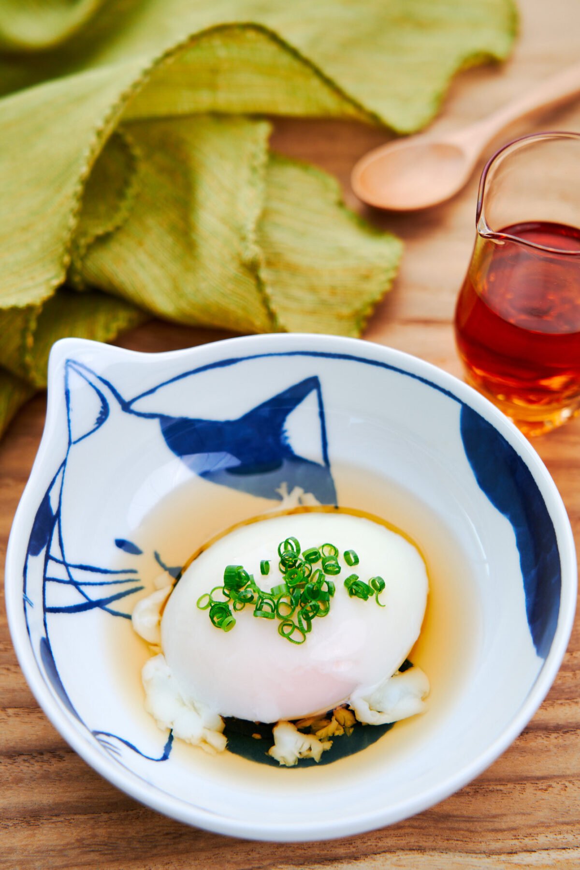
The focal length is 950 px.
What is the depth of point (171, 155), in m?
0.268
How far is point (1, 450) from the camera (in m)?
0.244
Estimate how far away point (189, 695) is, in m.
0.199
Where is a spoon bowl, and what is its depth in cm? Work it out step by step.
Location: (411, 174)
Edge pixels: (352, 184), (472, 163)
Apparent size = √((472 − 352)² + (184 − 163)²) = 122 px
True size ≈ 3.6 cm
Depth = focal length × true size / apparent size = 950 × 3.6 / 122 = 28.0 cm
